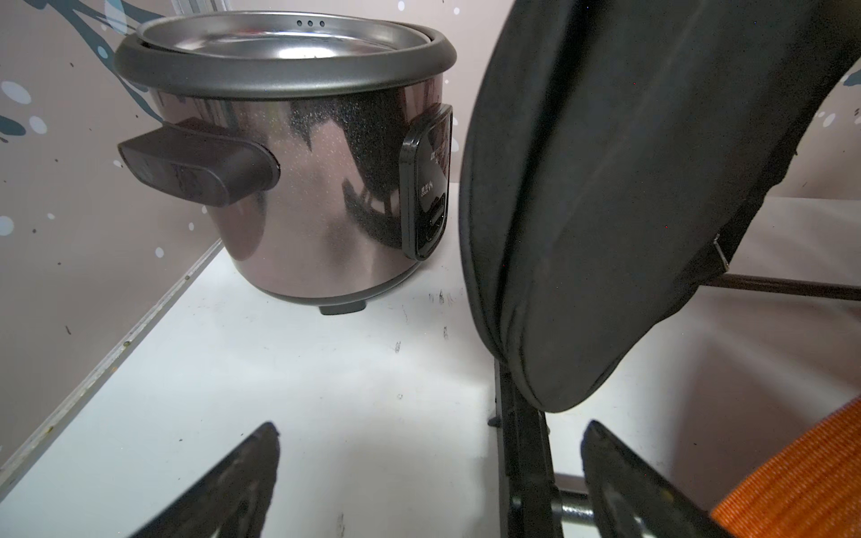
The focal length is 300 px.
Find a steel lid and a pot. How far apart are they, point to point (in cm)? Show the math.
Steel lid: at (357, 60), depth: about 14.8 cm
Pot: at (303, 137), depth: about 15.5 cm
Gap in the image plane: about 4.4 cm
Depth gap = 15.5 - 14.8 = 0.7 cm
Total distance = sqrt(gap in the image plane^2 + depth gap^2) = sqrt(4.4^2 + 0.7^2) = 4.5 cm
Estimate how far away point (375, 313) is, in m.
0.262
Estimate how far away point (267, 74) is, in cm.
13.6
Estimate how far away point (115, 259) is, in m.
0.284
